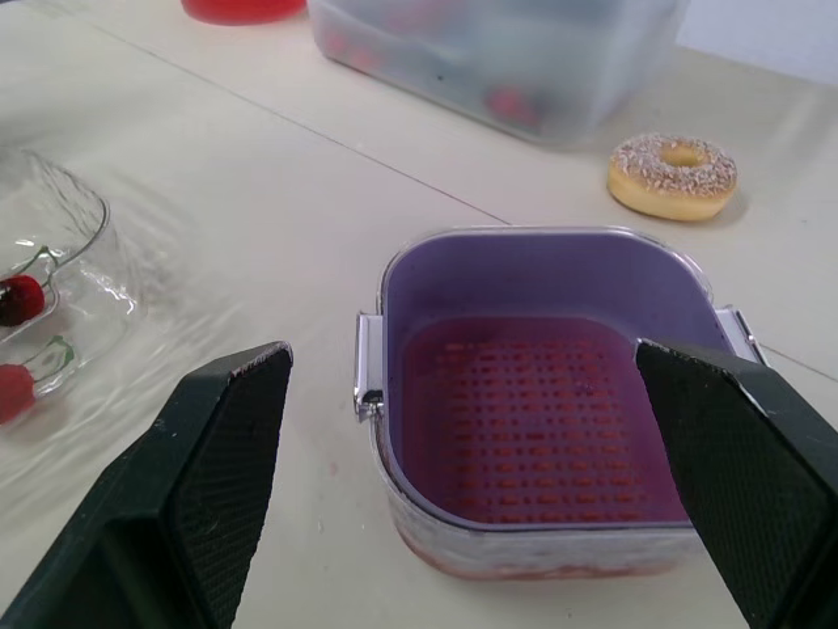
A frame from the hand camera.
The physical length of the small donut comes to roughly 8.8 cm.
